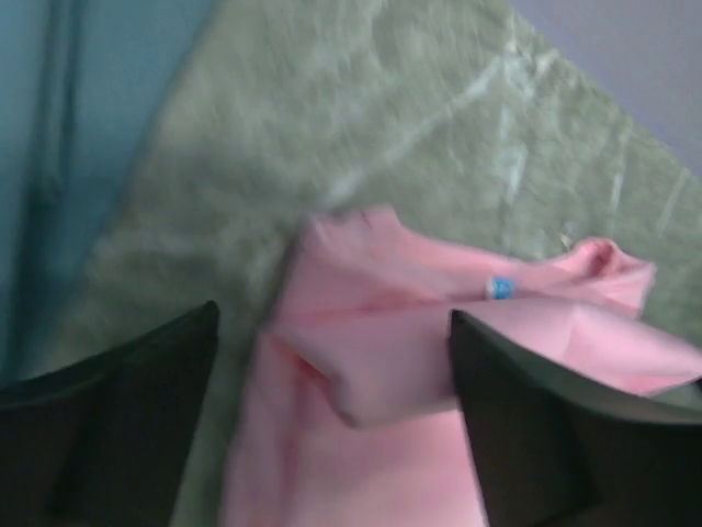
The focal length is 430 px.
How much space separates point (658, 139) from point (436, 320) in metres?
0.257

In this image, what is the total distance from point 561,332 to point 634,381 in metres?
0.073

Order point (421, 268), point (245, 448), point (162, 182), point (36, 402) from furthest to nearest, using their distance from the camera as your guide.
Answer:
1. point (421, 268)
2. point (245, 448)
3. point (162, 182)
4. point (36, 402)

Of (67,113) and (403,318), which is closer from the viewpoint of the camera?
(67,113)

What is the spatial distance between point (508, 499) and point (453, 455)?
8.6cm

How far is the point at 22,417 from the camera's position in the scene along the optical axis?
6.2 cm

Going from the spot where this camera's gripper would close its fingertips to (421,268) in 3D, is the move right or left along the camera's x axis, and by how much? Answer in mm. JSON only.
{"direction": "right", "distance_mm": 38}

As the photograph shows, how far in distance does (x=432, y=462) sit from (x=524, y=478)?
9.5 cm

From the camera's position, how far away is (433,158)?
0.647ft

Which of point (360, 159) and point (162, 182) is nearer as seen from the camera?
point (162, 182)

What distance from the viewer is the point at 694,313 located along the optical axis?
361 mm

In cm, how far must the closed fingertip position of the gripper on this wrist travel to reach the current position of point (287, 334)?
1.7

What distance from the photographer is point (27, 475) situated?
0.208 ft

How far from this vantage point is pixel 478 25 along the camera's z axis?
7.94 inches

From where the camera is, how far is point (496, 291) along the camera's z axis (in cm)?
20.8

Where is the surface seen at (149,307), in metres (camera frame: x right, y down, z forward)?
(-0.067, 0.014, 0.143)

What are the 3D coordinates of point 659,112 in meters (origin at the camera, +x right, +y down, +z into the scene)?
(0.198, -0.098, 0.271)

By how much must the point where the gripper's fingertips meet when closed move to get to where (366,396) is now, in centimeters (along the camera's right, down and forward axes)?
(1.1, 2.2, -1.8)

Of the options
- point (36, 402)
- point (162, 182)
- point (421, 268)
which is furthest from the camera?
point (421, 268)

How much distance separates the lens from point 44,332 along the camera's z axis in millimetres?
124

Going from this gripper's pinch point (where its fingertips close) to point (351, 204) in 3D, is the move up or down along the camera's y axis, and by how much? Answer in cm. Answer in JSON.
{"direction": "up", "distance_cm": 4.3}

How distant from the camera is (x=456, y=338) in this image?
0.139m

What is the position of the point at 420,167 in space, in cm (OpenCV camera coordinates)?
(3.2, -4.5, 19.4)

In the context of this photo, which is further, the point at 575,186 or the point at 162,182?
the point at 575,186

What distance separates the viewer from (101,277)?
135 millimetres

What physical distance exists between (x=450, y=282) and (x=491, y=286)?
2.8 centimetres

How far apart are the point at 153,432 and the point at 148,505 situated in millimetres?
17
